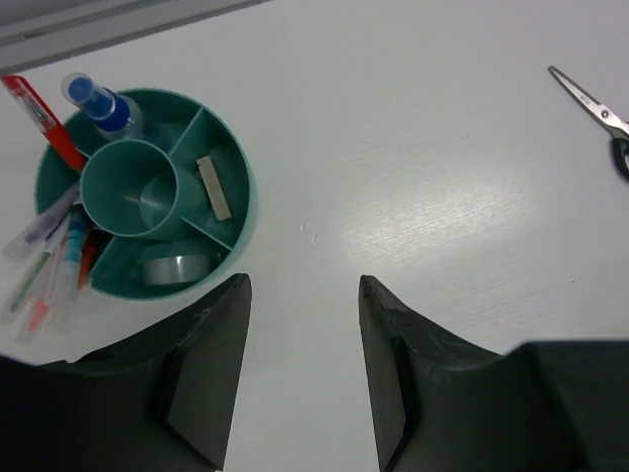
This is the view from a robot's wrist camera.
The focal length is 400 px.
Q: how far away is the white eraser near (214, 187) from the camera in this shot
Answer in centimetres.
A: 31.7 cm
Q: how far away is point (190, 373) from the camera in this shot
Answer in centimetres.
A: 8.3 cm
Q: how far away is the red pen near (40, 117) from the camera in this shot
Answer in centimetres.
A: 24.6 cm
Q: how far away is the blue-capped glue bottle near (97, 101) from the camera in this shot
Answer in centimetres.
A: 22.1 cm
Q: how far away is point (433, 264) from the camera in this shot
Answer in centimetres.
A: 37.7 cm
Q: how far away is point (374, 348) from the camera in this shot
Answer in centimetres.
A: 10.7 cm
